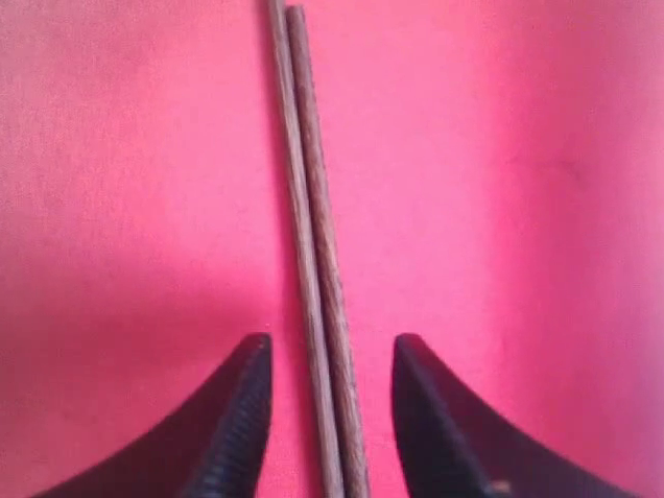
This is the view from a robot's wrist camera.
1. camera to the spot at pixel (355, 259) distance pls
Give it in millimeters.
I'd say 156 mm.
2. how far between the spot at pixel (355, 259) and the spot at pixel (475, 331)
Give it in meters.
Around 0.04 m, point to point.
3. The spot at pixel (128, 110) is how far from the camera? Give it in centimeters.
Its depth is about 14 cm.
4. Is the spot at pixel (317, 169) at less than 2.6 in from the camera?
no
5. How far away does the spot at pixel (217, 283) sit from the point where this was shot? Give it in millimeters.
Depth: 150 mm.
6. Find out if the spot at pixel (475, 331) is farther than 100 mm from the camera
yes
